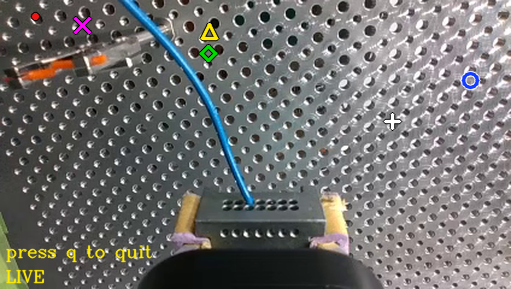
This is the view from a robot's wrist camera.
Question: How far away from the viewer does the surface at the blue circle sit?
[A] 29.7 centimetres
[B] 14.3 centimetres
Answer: A

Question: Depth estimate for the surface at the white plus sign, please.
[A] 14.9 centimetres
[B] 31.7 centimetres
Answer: B

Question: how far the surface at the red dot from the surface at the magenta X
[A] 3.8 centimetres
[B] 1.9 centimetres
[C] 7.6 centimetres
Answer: A

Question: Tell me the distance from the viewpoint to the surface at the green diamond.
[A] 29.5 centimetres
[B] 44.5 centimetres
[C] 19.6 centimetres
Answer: A

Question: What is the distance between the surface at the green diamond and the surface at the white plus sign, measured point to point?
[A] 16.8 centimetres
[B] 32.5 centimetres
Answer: A

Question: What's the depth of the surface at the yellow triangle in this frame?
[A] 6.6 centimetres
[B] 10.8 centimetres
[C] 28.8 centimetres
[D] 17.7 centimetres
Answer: C

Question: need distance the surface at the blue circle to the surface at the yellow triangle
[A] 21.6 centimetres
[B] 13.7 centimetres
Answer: A

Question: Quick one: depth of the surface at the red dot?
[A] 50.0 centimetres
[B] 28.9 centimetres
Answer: B

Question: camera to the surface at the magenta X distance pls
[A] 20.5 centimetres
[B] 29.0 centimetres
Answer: B

